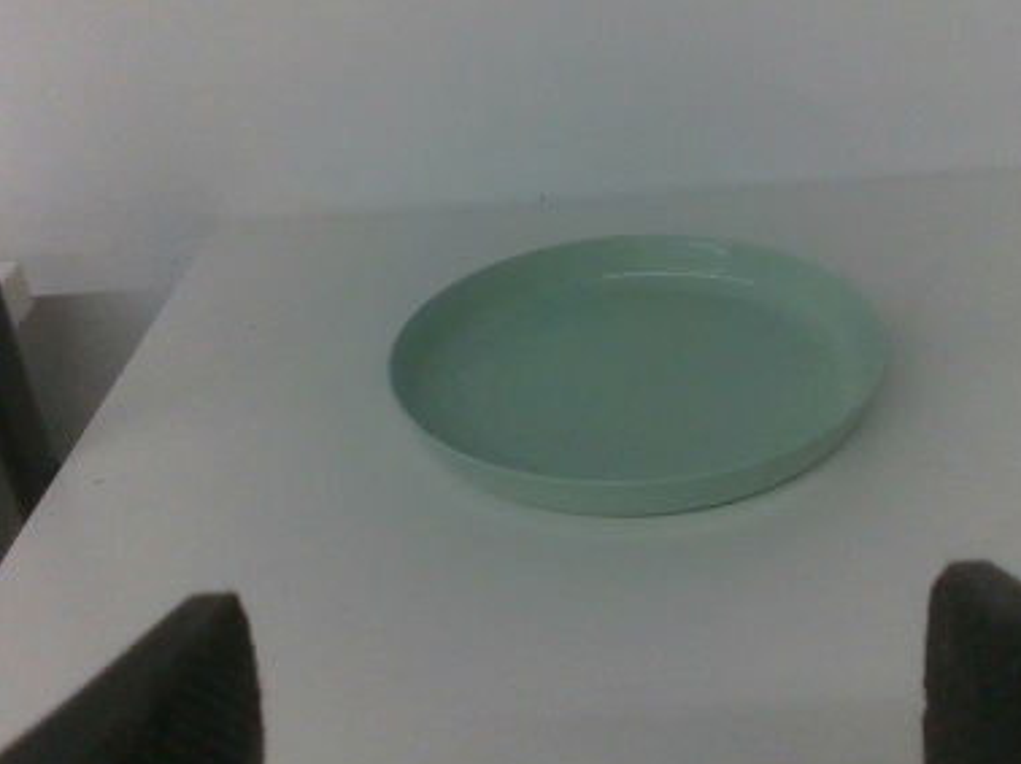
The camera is 0.247 m above the tabletop.
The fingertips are 0.161 m off the tabletop.
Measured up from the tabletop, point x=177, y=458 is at 0.000 m.
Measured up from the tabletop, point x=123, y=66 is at 0.089 m.
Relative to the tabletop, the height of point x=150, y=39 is 0.102 m.
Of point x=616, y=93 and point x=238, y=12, point x=238, y=12 is higher.
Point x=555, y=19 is 0.097 m above the tabletop.
